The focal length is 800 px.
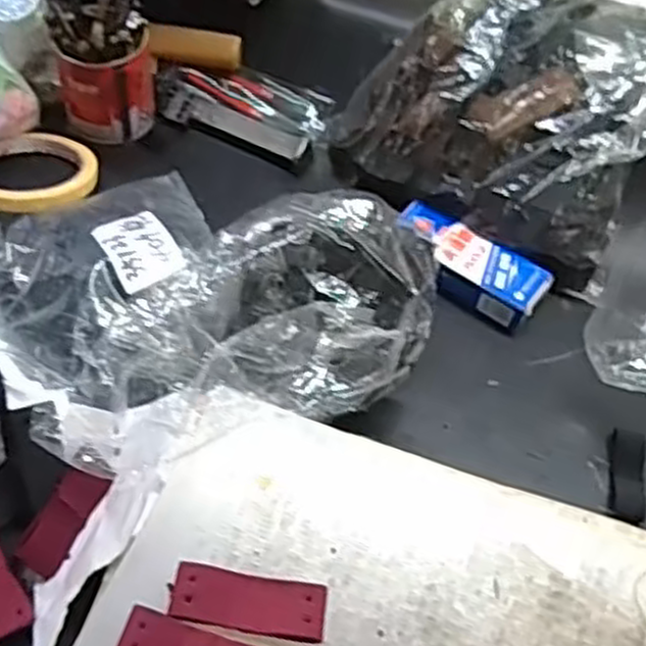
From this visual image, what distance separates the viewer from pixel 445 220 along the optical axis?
1.789ft

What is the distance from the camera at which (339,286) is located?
1.442 feet

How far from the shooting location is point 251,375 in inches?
16.72

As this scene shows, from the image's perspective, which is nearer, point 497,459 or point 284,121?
point 497,459

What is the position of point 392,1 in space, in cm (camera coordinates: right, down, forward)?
(5.0, -23.5, 61.5)

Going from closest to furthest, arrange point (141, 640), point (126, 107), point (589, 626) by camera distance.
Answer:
point (141, 640) < point (589, 626) < point (126, 107)

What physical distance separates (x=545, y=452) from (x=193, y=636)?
242 millimetres

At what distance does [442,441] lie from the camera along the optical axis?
0.475m

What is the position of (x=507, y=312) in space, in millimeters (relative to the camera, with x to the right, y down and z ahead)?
(115, -5, 513)

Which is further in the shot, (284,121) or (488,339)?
(284,121)

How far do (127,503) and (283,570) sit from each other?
0.091 meters

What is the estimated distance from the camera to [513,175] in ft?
1.713

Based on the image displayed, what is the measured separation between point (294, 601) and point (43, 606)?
0.415ft

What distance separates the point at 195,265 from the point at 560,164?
0.770ft

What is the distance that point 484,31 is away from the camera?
526 mm

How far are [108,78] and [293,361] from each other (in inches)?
10.16

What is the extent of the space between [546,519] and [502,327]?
162 mm

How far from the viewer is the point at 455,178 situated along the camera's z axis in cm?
53.8

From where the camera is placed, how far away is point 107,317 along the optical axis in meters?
0.441

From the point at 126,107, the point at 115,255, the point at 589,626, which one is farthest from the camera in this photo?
the point at 126,107

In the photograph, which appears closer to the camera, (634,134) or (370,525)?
(370,525)

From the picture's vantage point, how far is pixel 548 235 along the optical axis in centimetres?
52.2

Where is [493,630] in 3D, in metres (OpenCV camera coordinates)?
(0.076, 0.138, 0.356)
